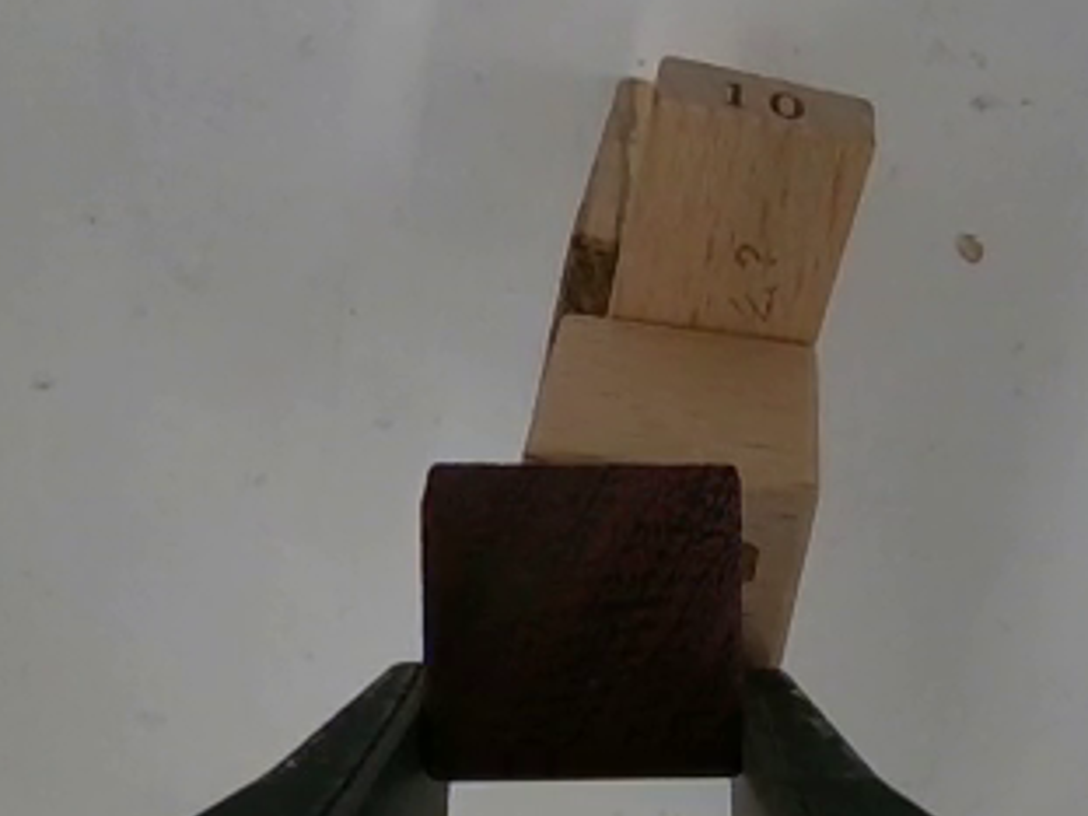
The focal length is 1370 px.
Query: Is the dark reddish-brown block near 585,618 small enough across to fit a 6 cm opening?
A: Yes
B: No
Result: A
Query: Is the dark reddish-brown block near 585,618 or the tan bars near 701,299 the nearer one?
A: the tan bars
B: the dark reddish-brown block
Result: B
